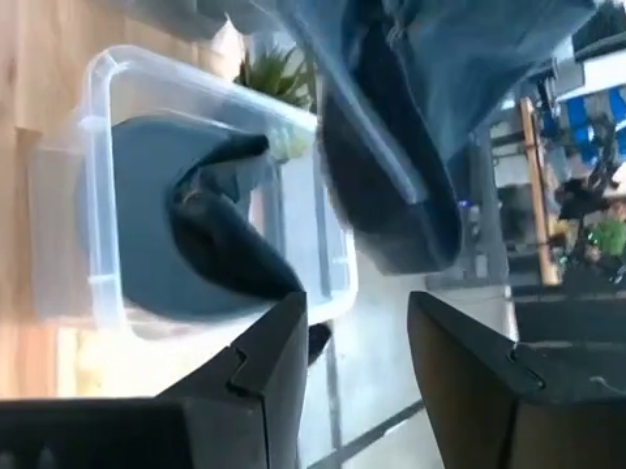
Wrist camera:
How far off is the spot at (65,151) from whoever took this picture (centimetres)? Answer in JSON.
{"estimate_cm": 35.8}
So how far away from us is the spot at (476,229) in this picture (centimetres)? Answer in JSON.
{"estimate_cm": 319.8}
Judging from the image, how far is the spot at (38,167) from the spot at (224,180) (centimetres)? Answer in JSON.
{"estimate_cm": 14.6}
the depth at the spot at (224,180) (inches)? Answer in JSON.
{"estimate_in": 14.7}
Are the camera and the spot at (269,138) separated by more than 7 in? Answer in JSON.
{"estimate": true}
